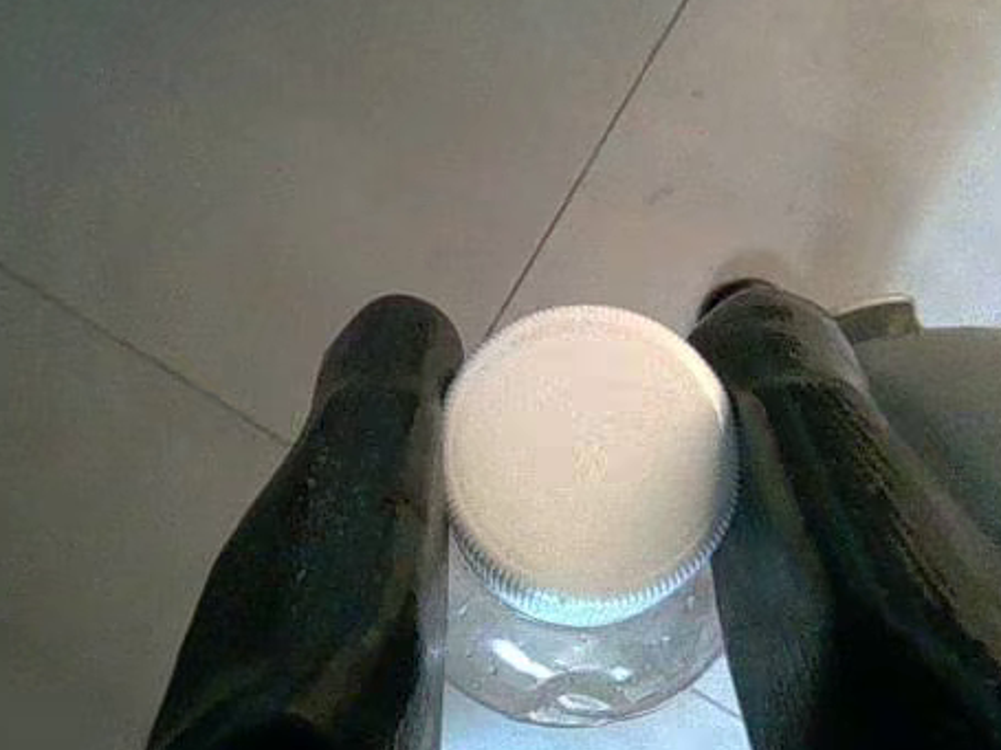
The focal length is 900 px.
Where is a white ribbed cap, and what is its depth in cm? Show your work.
Location: (586, 432)
Edge pixels: (590, 306), (590, 625)
Span in pixels = 625 − 306 = 319 px
Actual span ≈ 3.0 cm
Distance from the camera = focal length × actual span / span in pixels = 900 × 3.0 / 319 = 8.5 cm
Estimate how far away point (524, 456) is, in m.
0.082
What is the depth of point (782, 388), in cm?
8.0
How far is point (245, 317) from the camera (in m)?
0.658
